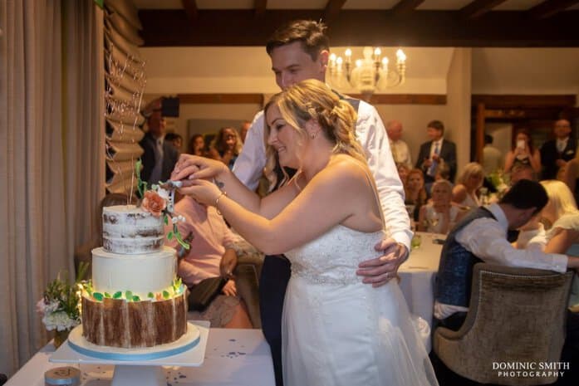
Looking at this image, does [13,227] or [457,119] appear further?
[457,119]

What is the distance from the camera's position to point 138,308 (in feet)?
5.32

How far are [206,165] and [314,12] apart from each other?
3.35 metres

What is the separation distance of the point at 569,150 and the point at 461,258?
202 inches

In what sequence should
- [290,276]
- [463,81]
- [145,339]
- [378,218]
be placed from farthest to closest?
[463,81]
[290,276]
[378,218]
[145,339]

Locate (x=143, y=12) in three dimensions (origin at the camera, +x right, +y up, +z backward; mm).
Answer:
(-1181, 1463, -4961)

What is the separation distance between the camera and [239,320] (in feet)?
10.7

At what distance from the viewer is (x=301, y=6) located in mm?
4863

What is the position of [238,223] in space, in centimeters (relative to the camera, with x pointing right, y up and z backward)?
(-15, -9, -179)

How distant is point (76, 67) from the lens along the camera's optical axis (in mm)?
3387

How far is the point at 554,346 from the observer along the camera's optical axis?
3.03 meters

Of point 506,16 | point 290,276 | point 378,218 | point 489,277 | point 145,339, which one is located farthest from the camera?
point 506,16

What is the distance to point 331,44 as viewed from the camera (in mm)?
5098

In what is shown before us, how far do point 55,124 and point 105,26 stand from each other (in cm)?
113

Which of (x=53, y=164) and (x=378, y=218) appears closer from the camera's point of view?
(x=378, y=218)

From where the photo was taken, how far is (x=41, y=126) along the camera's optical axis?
9.33 ft

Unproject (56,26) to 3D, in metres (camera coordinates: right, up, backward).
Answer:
(-1.19, 0.85, -3.14)

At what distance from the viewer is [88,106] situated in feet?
11.8

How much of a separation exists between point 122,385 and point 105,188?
250 centimetres

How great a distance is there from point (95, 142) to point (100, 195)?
0.34 m

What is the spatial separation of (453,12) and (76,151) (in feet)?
10.8

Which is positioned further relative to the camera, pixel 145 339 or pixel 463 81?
pixel 463 81

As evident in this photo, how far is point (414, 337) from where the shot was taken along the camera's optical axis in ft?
6.68
